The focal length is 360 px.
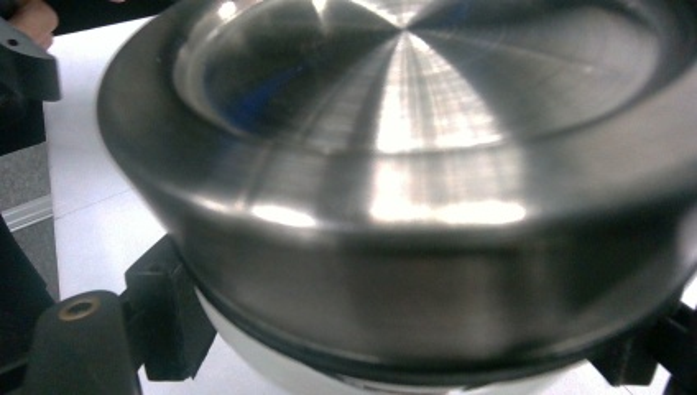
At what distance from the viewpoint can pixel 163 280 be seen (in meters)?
0.067

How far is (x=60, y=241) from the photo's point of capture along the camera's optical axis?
203 millimetres

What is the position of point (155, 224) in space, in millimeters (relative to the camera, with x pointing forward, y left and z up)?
(210, 113, -16)

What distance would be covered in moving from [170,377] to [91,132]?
26.0 cm

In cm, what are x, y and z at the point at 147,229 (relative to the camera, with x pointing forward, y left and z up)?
(20.7, 11.7, -1.9)

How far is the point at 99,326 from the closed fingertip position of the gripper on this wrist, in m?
0.075

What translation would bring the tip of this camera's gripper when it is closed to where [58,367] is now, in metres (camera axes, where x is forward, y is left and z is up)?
(-0.060, 0.051, -0.018)

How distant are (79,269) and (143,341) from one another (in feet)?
0.529

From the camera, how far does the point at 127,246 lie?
20.0 cm

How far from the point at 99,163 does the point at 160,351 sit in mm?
223

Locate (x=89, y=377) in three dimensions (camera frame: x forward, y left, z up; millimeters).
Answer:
(51, 37, -26)

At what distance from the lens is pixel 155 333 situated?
0.230 ft

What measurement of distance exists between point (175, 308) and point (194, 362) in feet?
0.048

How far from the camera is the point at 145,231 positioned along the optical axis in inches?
8.13

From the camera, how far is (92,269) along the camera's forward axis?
0.191 metres

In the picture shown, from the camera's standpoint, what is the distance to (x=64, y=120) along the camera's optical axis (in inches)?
10.70

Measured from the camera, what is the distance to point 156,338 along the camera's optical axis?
0.231 ft

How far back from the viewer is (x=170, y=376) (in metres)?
0.073

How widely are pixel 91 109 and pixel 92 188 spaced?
0.303 feet
